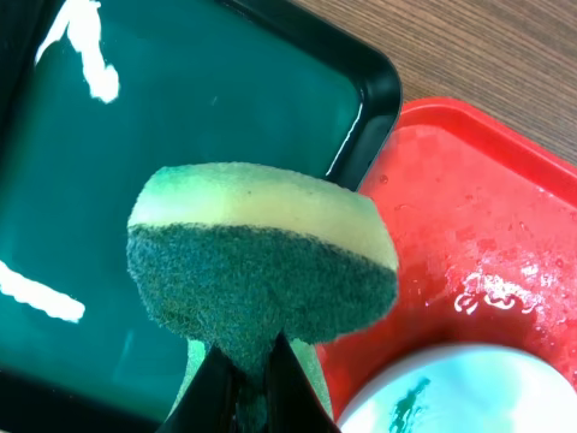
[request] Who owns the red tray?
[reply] I can't tell who owns it from the photo.
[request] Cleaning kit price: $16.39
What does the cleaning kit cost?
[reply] The cleaning kit costs $16.39.
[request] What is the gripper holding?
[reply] It is holding a green and yellow sponge.
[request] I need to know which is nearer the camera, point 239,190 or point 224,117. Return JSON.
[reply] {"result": "point 239,190"}
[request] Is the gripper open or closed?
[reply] Closed on an object
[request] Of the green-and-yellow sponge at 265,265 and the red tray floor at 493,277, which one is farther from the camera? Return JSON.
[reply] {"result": "red tray floor"}
